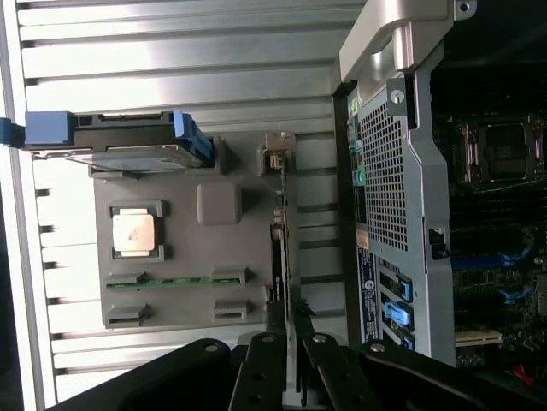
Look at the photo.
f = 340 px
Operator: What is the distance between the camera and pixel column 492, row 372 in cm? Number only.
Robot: 36
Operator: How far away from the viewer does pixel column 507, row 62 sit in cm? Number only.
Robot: 35
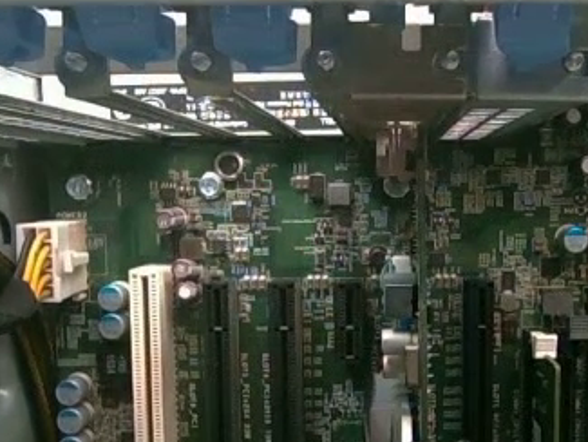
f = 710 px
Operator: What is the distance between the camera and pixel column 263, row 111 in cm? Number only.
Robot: 15
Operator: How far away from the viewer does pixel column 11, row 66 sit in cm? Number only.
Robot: 12
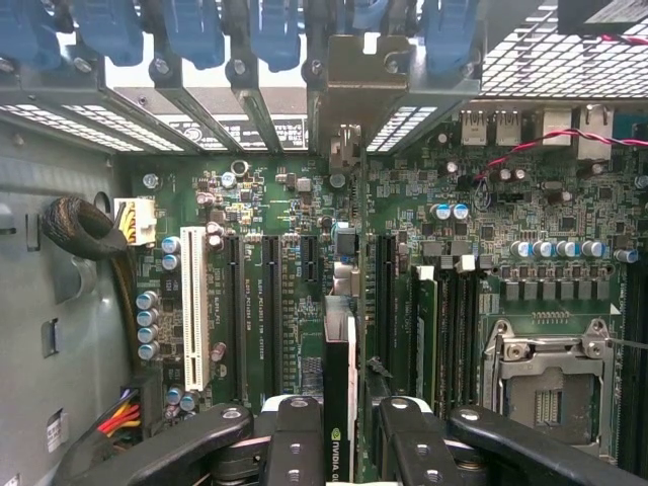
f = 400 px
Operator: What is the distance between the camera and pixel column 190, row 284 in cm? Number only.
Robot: 21
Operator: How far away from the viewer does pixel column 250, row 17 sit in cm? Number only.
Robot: 9
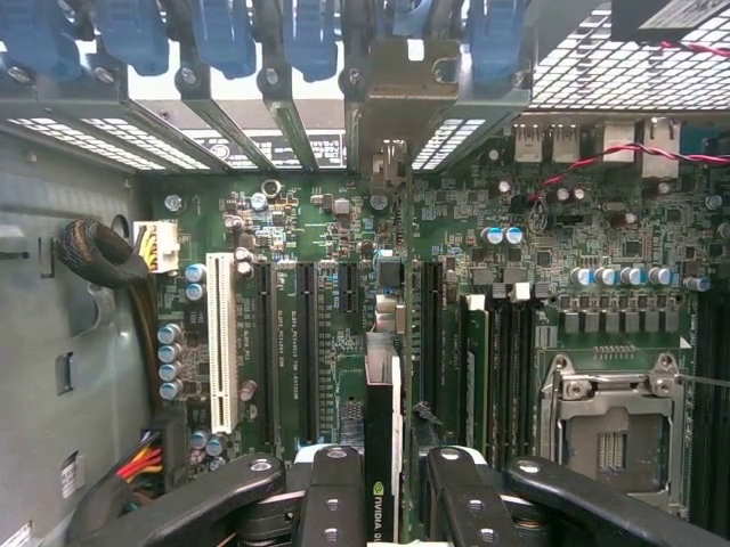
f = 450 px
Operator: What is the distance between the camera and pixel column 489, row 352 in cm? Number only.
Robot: 22
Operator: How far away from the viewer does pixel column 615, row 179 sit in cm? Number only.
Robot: 22
